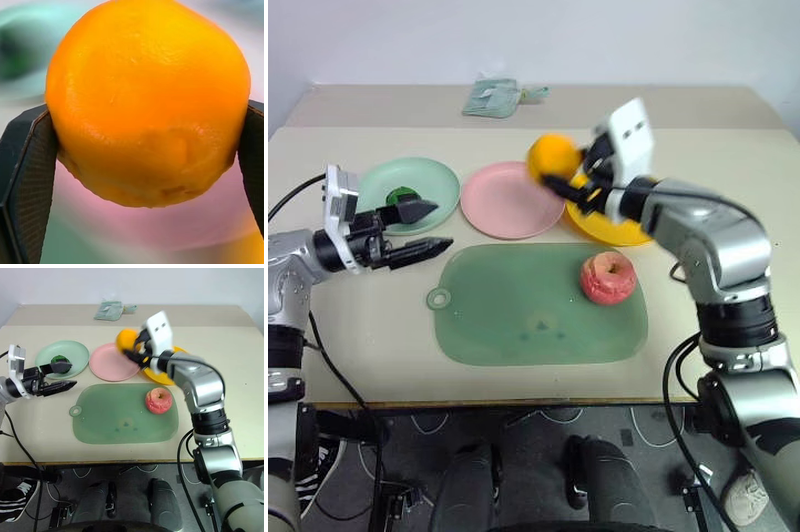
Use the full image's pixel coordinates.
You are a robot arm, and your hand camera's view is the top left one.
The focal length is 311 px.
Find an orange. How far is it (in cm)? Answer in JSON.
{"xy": [147, 99], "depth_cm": 7.6}
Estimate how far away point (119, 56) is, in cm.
7.9
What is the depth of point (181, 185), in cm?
7.7
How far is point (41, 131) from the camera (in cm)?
7.8
